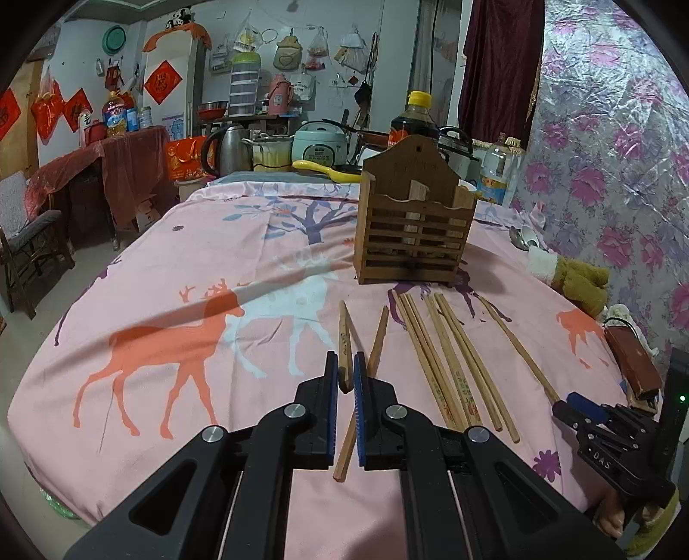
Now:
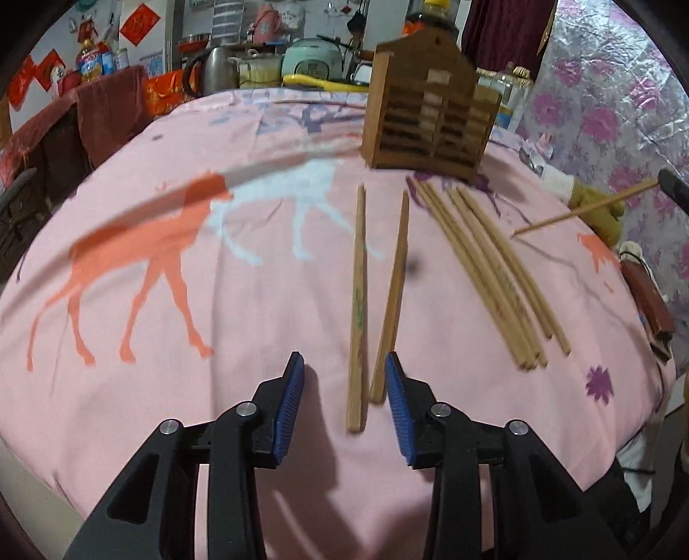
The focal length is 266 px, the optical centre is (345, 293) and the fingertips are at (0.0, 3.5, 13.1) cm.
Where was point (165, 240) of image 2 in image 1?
[191, 347]
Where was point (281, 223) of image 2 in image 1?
[281, 341]
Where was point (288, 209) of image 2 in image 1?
[287, 328]
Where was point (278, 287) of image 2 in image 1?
[276, 397]
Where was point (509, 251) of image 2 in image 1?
[472, 355]
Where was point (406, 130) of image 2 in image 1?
[388, 247]
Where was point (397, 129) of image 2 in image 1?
[381, 246]
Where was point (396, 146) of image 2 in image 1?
[381, 261]
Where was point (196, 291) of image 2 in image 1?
[216, 394]
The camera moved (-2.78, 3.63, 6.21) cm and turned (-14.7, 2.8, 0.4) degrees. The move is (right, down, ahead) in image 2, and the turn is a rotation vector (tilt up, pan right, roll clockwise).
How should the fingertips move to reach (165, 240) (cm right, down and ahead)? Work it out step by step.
In image 1: (191, 347)
Lens distortion: too large to triangulate
Depth ≈ 16.6 cm
Right of the camera ≈ -13.8 cm
Down from the camera ≈ -4.1 cm
Offset = (right, down, depth) - fingertips = (-13.8, -4.1, 16.6) - (0.0, 3.5, 13.1) = (-13.8, -7.6, 3.5) cm
If I closed now, would that point be between the fingertips? no
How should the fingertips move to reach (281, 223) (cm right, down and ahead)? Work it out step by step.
In image 1: (281, 341)
Lens distortion: too large to triangulate
Depth ≈ 19.3 cm
Right of the camera ≈ -4.9 cm
Down from the camera ≈ -5.3 cm
Offset = (right, down, depth) - fingertips = (-4.9, -5.3, 19.3) - (0.0, 3.5, 13.1) = (-4.9, -8.8, 6.2) cm
If I closed now, would that point be between the fingertips? no
